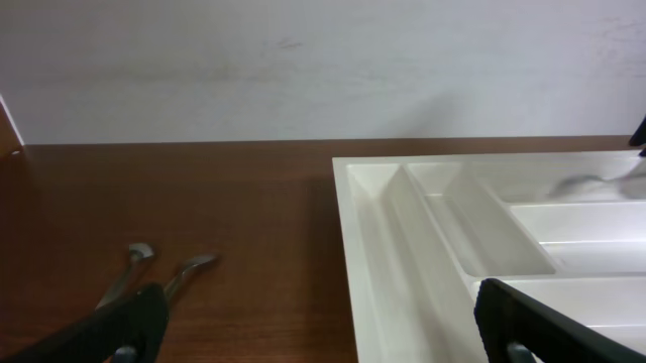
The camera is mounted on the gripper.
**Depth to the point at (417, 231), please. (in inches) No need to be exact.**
About 14 inches.

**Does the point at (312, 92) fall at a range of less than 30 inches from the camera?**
Yes.

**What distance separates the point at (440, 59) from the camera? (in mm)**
Roughly 559 millimetres.

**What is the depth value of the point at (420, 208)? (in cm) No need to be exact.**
Close to 36 centimetres.

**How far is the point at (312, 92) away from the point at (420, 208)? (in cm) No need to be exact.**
Straight line: 32 centimetres.

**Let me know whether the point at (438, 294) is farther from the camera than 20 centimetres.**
Yes.

